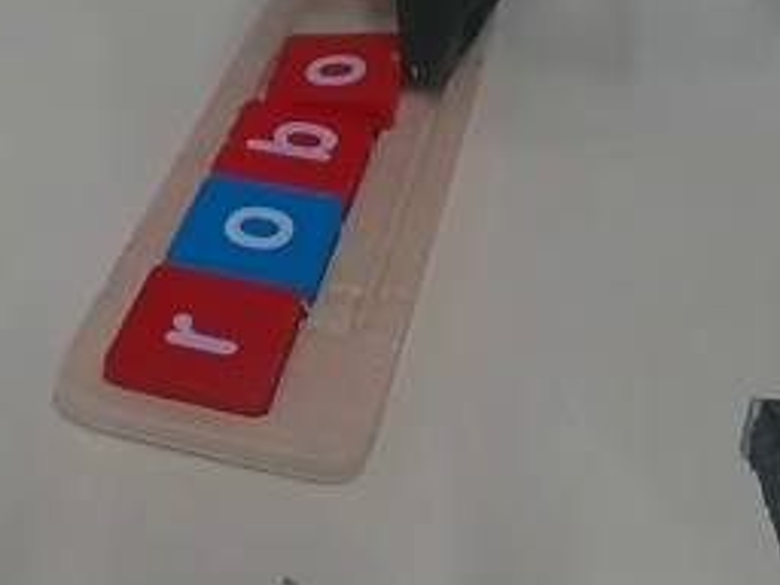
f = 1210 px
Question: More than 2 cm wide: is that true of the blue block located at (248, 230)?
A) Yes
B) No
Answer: A) Yes

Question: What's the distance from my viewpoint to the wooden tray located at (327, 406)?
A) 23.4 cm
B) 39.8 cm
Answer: A) 23.4 cm

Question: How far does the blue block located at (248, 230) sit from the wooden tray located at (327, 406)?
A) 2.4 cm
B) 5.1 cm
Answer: B) 5.1 cm

